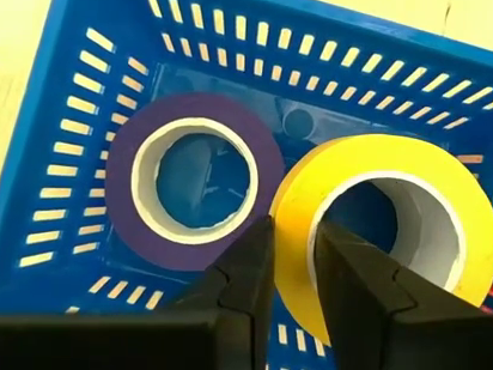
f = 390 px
Prompt: For a vector drawn from the purple tape roll @ column 178, row 247 to the yellow tape roll @ column 446, row 240 in image coordinates, does its horizontal component point right or left?
Response: Right.

Prompt: If the yellow tape roll @ column 446, row 240 were packed so it is in the same image column as the purple tape roll @ column 178, row 247, would that mean pushing it right?
Response: No.

